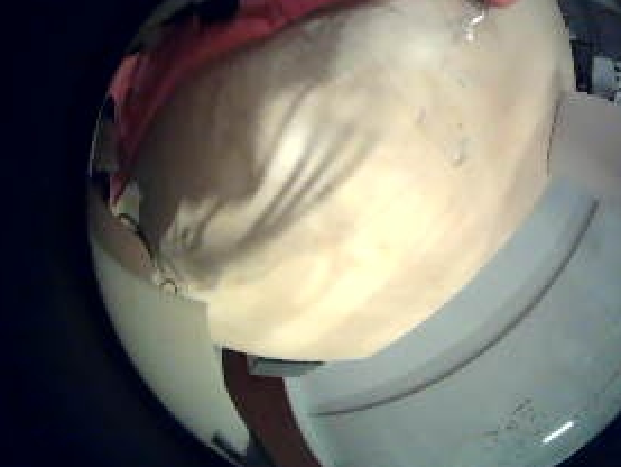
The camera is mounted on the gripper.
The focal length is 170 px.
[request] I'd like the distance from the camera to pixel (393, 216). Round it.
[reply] 11cm.
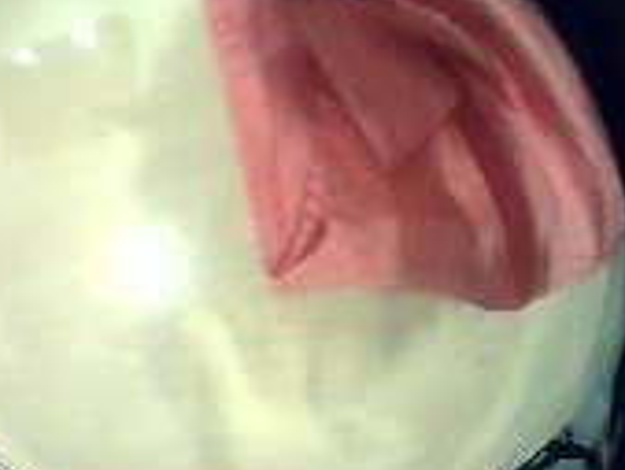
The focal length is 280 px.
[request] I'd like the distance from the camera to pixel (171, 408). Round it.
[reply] 11cm.
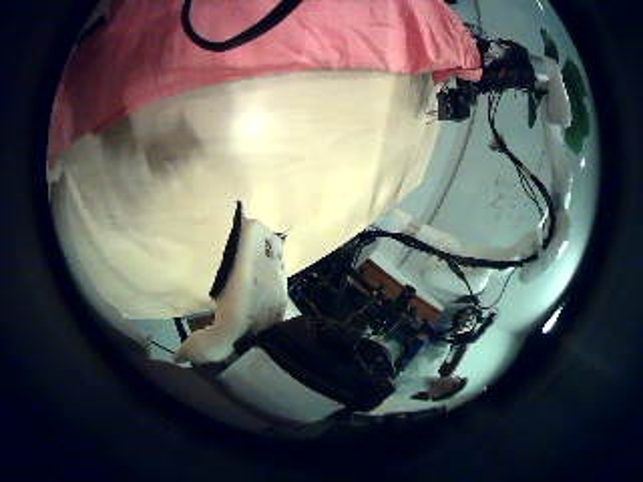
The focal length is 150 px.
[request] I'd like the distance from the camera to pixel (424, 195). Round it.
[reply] 111cm.
